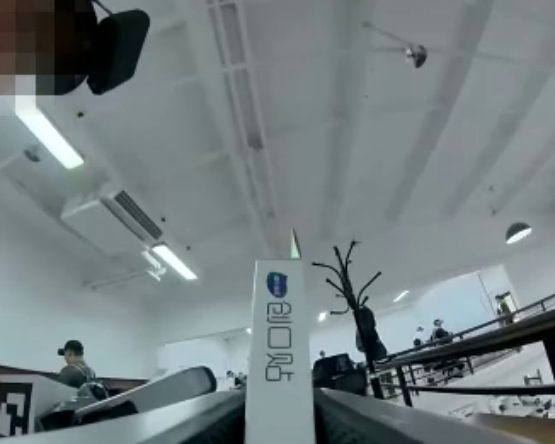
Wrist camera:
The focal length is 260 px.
<question>which is deeper pixel column 159, row 342 or pixel column 246, row 133
Reply in plain English.</question>
<answer>Farther: pixel column 159, row 342</answer>
<question>What is the depth value of pixel column 428, row 164? Reply in plain English.</question>
<answer>It's 4.31 m away.</answer>
<question>Determine whether pixel column 247, row 257 is located at a distance greater than 3 m from the camera.</question>
<answer>Yep.</answer>
<question>Work out how far pixel column 186, row 320 is from the camera's viewpoint. Reply in plain English.</question>
<answer>Somewhere near 5.00 m.</answer>
<question>How far apart, point to point, are pixel column 246, row 133 and pixel column 263, row 177? Reply in plain English.</question>
<answer>0.78 m</answer>
